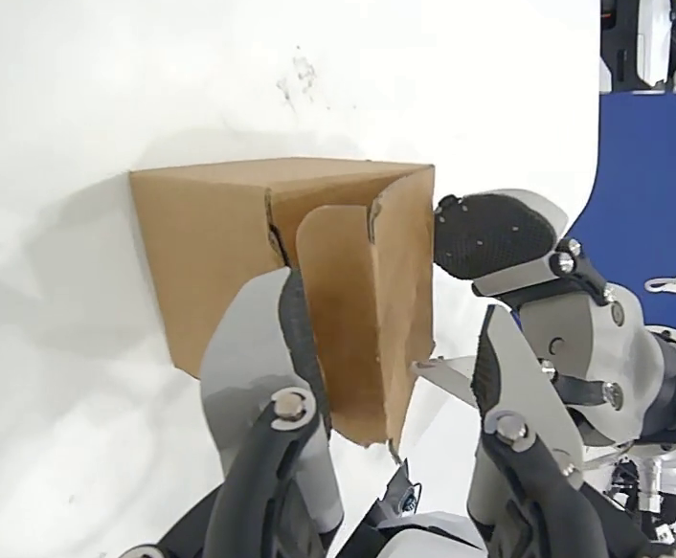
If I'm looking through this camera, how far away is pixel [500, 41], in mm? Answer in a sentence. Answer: From the lens, pixel [500, 41] is about 336 millimetres away.
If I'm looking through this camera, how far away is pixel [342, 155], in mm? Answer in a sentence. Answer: From the lens, pixel [342, 155] is about 252 millimetres away.
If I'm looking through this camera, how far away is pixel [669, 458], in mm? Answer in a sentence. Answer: From the lens, pixel [669, 458] is about 213 millimetres away.
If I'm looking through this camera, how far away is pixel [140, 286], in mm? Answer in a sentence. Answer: From the lens, pixel [140, 286] is about 191 millimetres away.
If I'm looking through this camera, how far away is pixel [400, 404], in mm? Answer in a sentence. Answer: From the lens, pixel [400, 404] is about 160 millimetres away.
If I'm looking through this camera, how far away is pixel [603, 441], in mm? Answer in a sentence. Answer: From the lens, pixel [603, 441] is about 180 millimetres away.
